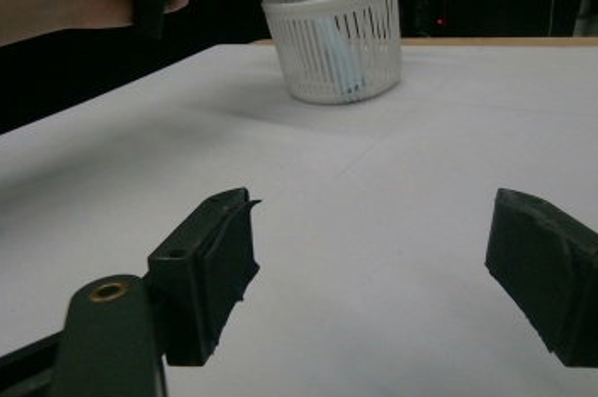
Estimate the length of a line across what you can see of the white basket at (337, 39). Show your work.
True size ≈ 11.8 cm
Edges: (277, 51), (400, 51)
Size in pixels = 400 - 277 = 123 px
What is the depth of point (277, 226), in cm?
22.8
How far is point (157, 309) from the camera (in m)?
0.07
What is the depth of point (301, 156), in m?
0.29
